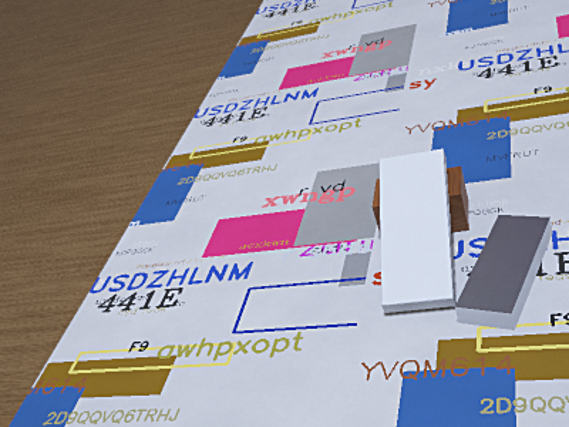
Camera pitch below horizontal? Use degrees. 32 degrees
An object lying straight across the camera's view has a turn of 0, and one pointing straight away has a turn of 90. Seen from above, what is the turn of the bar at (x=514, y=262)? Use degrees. 61 degrees
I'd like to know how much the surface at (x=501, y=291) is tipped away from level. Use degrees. 0 degrees
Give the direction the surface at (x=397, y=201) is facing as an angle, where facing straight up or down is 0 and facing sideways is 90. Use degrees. 22 degrees
